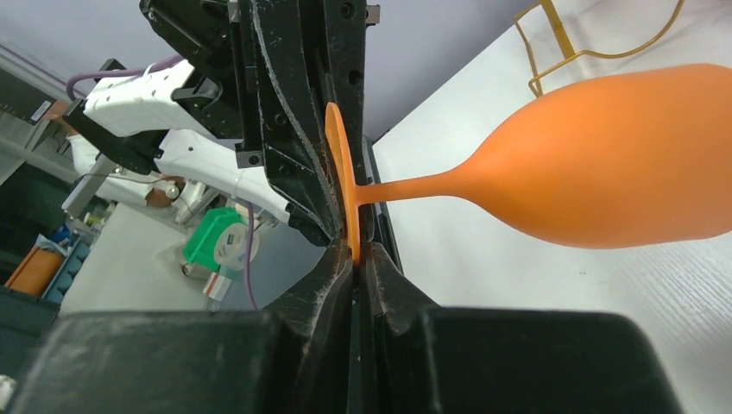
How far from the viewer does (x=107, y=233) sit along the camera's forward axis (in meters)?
2.298

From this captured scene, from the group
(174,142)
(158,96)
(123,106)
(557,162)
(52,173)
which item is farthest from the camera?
(52,173)

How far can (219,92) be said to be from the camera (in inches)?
11.40

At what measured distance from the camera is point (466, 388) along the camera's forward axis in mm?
30

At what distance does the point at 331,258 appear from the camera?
12.1 cm

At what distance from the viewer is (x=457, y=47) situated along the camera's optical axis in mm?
716

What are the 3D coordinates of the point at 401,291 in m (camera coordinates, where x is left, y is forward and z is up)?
(-0.010, 0.093, -0.021)

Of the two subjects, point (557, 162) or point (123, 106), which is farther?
point (123, 106)

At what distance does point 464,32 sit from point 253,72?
24.38 inches

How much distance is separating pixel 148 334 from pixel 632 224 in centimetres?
16.8

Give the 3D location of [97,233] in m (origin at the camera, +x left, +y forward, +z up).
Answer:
(1.686, 2.336, -0.177)

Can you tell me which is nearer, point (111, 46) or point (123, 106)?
point (123, 106)

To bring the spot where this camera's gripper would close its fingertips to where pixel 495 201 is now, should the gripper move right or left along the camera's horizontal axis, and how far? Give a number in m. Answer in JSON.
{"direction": "right", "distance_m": 0.057}

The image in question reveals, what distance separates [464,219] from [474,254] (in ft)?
0.190

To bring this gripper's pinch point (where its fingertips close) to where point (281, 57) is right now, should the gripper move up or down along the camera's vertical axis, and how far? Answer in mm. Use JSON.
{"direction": "up", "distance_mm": 87}

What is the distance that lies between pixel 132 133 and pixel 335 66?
37.1cm

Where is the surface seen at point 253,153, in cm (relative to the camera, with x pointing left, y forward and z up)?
(6.4, 21.7, 3.0)

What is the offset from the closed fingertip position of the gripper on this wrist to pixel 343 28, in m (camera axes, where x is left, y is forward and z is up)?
(0.007, 0.028, 0.103)

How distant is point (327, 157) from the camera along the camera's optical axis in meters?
0.162

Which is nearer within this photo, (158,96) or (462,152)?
(158,96)

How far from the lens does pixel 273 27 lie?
170 millimetres

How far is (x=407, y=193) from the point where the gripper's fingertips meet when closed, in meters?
0.031

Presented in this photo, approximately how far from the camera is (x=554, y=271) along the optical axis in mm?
377

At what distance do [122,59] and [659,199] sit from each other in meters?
0.786

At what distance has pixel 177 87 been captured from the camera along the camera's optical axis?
1.072 ft

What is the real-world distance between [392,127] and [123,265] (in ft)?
7.178

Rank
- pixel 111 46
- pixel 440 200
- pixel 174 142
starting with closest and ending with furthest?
pixel 174 142 < pixel 440 200 < pixel 111 46
